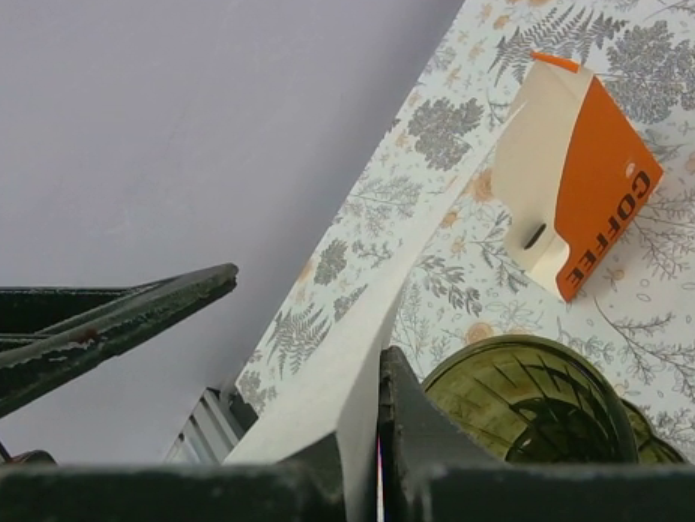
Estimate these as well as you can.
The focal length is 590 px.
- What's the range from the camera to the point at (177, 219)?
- About 72.6 cm from the camera.
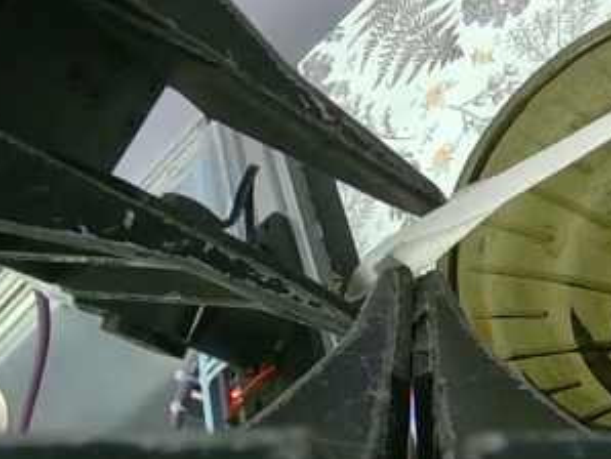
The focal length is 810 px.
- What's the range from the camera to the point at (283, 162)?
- About 65.7 cm from the camera.
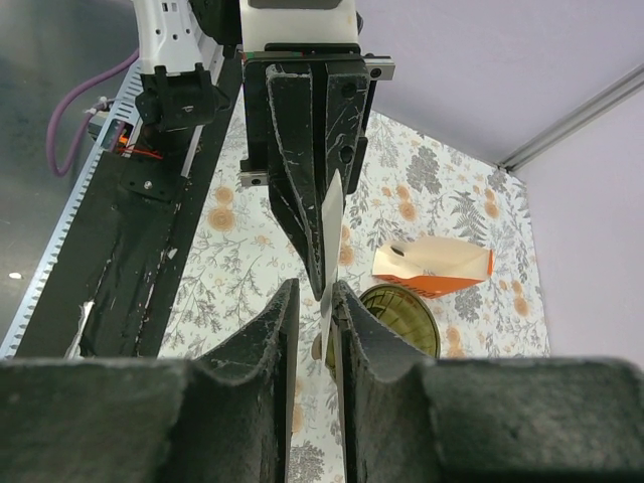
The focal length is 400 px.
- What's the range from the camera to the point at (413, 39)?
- About 73.8 cm from the camera.
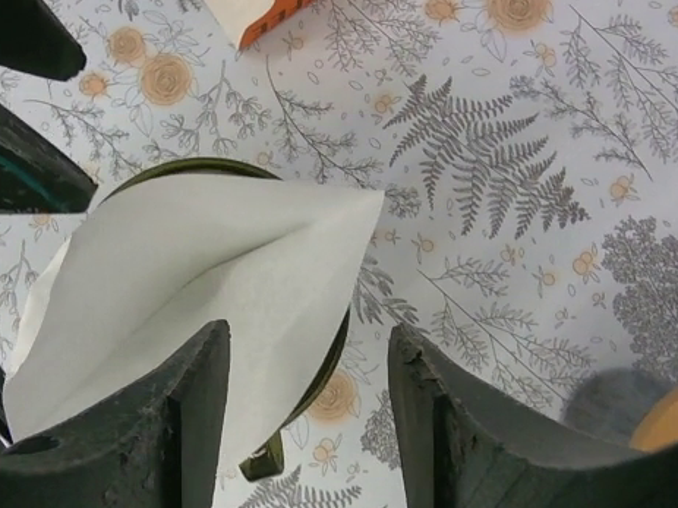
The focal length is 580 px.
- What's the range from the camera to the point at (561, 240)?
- About 41.2 cm from the camera.
